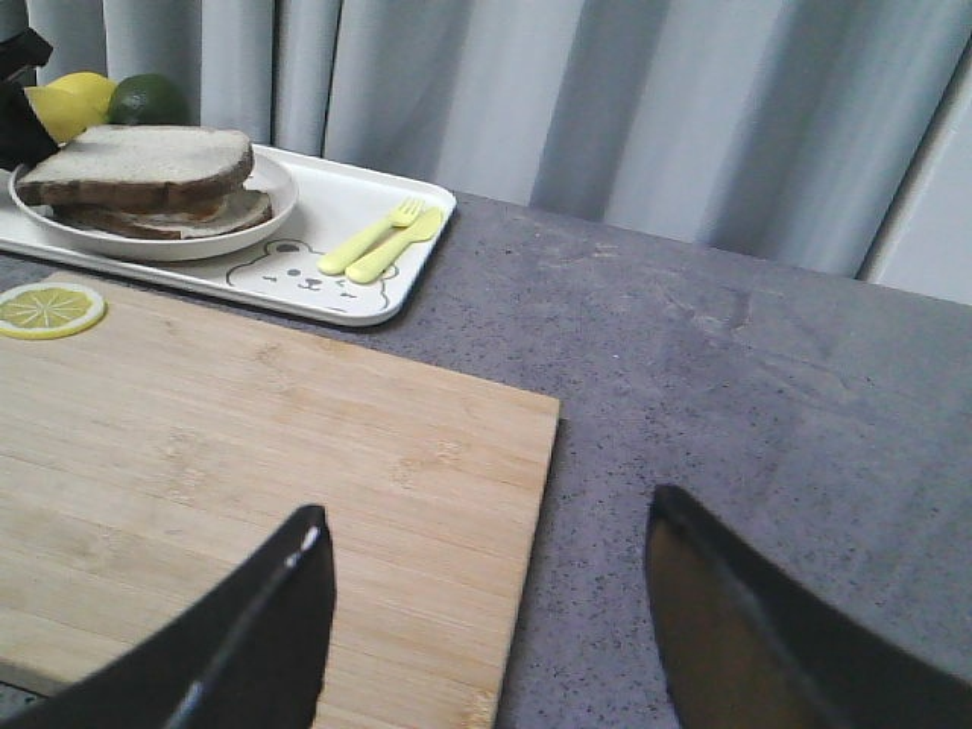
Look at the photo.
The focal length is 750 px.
Estimate how far the cutting board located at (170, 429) sits to the left or right of the gripper tips. In millimetres, please.
=> 157 millimeters to the left, more or less.
From where this photo was taken, how far away is the cutting board? In millimetres, please.
=> Looks like 368 millimeters.
